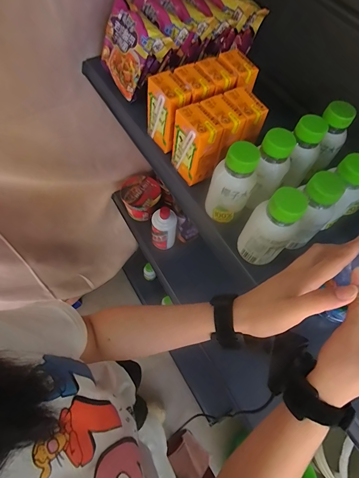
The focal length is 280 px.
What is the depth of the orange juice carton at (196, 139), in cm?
44.2
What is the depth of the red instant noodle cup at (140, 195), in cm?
99.4
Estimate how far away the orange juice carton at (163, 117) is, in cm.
47.4
